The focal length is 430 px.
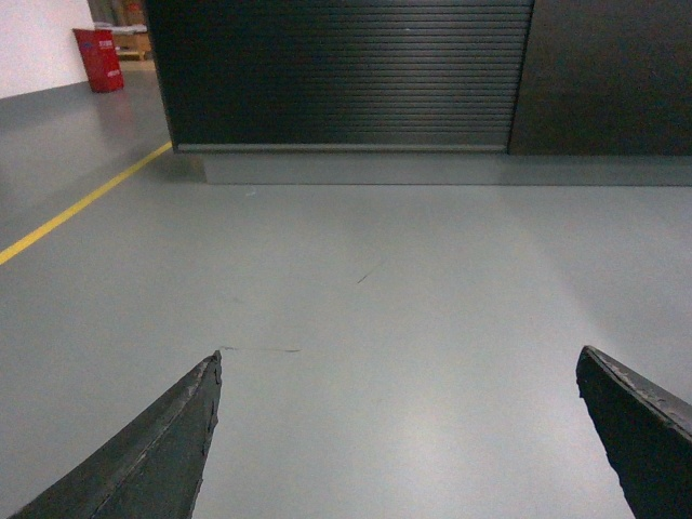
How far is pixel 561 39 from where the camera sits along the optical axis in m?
1.455

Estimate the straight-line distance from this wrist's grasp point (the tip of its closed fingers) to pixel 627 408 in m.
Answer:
0.047

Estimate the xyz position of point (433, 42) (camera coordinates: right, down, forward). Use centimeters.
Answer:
(26.6, -77.2, 148.0)

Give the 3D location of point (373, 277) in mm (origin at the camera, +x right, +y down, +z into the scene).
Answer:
(52, 26, 1228)

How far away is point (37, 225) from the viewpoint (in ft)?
5.047

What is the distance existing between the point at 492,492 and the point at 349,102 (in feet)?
4.383

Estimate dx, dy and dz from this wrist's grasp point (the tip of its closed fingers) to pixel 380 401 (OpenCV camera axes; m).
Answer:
(0.040, 0.238, 0.746)

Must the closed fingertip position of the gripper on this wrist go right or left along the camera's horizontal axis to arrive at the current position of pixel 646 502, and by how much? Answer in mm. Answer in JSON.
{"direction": "right", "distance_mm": 44}

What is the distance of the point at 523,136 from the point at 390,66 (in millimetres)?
558

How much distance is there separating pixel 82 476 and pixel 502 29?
170.3cm

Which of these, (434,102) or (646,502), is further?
(434,102)

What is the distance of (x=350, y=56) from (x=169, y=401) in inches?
63.64

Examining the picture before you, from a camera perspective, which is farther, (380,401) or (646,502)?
(380,401)

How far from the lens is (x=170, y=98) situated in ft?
5.240

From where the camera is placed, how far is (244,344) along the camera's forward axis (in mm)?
995

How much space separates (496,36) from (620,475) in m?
1.665

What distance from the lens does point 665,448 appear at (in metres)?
0.073

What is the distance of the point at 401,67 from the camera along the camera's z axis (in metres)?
1.520

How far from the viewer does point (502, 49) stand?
148.4cm

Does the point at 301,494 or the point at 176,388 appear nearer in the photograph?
the point at 176,388

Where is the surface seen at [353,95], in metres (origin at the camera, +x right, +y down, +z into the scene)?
(-0.008, -0.626, 1.572)

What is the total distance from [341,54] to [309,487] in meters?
1.361

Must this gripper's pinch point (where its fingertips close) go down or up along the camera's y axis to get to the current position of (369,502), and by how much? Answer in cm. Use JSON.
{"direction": "down", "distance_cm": 34.6}

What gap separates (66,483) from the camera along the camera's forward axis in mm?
65

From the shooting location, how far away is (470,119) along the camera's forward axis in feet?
5.252

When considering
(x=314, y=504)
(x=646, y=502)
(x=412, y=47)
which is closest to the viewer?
(x=646, y=502)

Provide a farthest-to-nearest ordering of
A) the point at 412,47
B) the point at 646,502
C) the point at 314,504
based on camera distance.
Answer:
the point at 412,47 → the point at 314,504 → the point at 646,502
